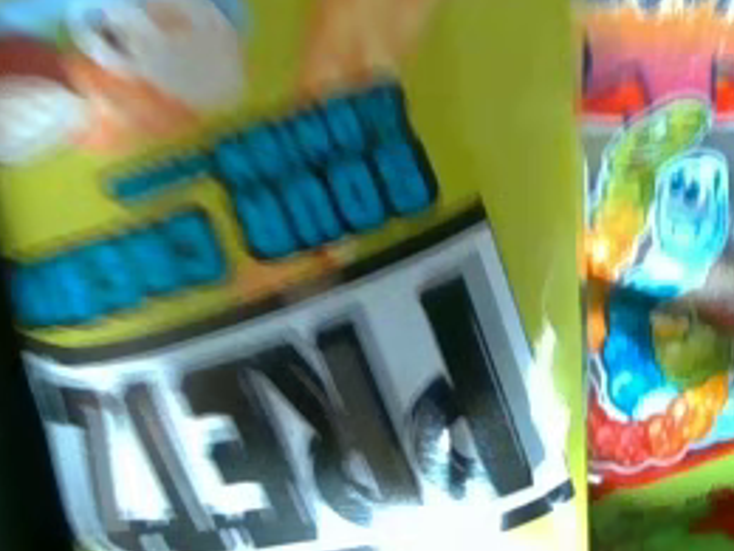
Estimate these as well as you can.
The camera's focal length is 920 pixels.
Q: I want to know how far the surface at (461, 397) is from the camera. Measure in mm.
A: Its depth is about 105 millimetres.
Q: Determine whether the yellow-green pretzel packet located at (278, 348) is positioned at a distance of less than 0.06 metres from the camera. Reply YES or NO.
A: NO
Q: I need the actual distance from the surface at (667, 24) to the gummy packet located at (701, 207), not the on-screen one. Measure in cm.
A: ~3.6 centimetres
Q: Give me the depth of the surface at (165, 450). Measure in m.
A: The depth is 0.109 metres.
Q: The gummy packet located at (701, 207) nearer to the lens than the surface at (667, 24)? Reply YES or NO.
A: NO
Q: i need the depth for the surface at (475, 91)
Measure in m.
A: The depth is 0.097 metres.
